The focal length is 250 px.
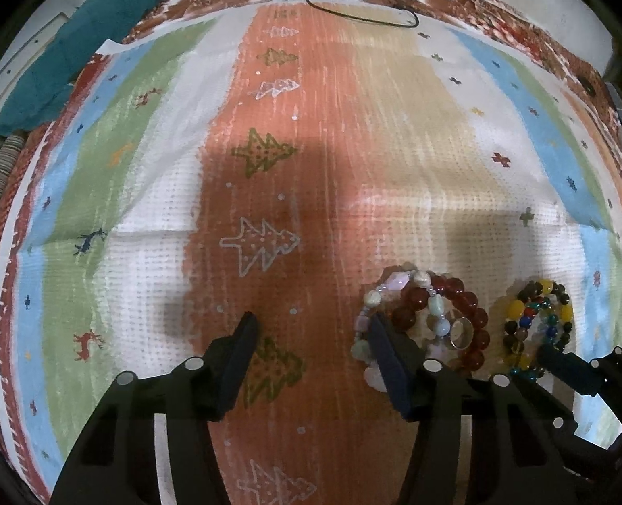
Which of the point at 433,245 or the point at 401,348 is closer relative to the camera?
the point at 401,348

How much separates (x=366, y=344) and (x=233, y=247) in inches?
3.46

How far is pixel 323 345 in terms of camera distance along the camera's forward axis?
0.120 metres

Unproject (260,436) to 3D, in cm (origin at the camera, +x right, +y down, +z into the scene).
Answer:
(-2.6, 9.5, 10.0)

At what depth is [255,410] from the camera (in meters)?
0.106

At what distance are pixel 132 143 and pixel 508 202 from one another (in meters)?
0.316

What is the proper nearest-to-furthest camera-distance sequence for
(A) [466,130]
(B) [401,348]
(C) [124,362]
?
(B) [401,348], (C) [124,362], (A) [466,130]

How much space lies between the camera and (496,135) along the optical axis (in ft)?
0.547

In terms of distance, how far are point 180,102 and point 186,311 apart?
187mm

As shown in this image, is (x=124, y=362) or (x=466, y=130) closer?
(x=124, y=362)

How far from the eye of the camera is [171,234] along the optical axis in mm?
134

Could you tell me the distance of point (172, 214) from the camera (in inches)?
5.45

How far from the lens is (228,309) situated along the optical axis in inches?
4.85

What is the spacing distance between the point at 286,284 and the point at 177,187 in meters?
0.098

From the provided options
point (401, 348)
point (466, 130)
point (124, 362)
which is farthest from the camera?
point (466, 130)

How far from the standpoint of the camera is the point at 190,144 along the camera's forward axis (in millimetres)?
156

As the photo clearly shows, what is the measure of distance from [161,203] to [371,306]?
5.70 inches

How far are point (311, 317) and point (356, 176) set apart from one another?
0.292 feet

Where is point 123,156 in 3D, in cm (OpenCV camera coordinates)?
(-16.5, -8.5, 15.9)

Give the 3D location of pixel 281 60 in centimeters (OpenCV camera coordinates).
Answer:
(-2.9, -18.9, 18.9)

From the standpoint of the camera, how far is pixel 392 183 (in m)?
0.147

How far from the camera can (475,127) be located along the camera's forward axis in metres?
0.168

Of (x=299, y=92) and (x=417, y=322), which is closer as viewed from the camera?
(x=417, y=322)
